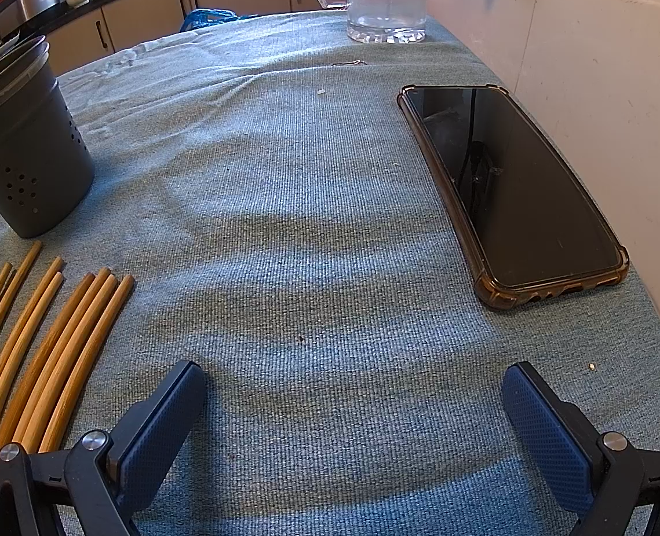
> What depth does the camera see the spot at (158,474) at in centimeters? Format: JSON
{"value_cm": 7.4}
> What depth does the camera see the spot at (258,441) at in centimeters? Format: JSON
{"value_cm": 10.4}
> What depth does the camera see the spot at (240,201) at in centimeters? Format: JSON
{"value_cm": 16.6}
> What depth does the camera see the spot at (264,532) at in centimeters? Format: JSON
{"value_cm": 8.6}
> What depth does the camera see the spot at (420,75) at in centimeters? Format: JSON
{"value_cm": 23.9}
> What depth does the camera see the spot at (463,122) at in centimeters? Format: JSON
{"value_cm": 18.4}
> Compute the norm of the vector from the spot at (258,441) to the spot at (264,532). In centimeters, please. Format: JSON
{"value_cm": 3.1}
> Give the depth of the spot at (90,389) relative to the camera. In centimeters, please. Format: JSON
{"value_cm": 11.4}
